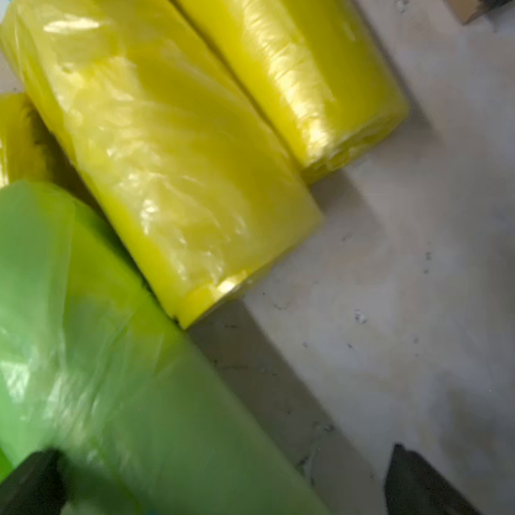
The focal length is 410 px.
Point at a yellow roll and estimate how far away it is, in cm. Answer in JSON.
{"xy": [179, 157], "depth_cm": 10.1}
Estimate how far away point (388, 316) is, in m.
0.146
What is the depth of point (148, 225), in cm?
10.0
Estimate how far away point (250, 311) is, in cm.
14.6
